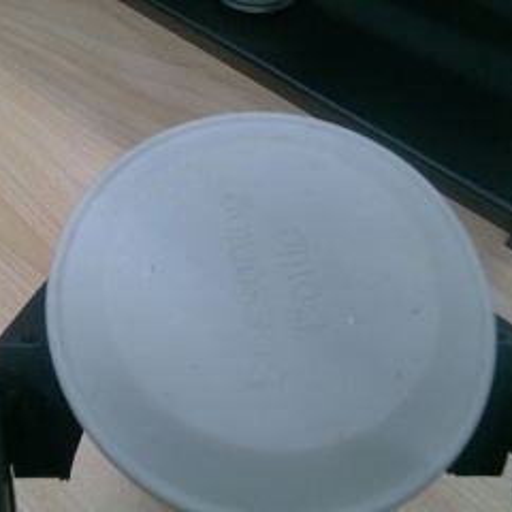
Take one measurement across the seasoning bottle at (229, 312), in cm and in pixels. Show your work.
Real size: about 6.8 cm
Endpoints: (48, 312), (491, 312)
Size in pixels = 491 - 48 = 443 px
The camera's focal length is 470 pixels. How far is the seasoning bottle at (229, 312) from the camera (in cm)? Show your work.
Distance from the camera = focal length * real size / size in pixels = 470 * 6.8 / 443 = 7.2 cm
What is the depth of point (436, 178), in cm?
23.1
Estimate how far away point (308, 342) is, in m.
0.069
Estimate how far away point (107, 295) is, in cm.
7.2
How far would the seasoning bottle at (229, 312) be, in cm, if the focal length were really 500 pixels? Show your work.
Distance from the camera = focal length * real size / size in pixels = 500 * 6.8 / 443 = 7.7 cm
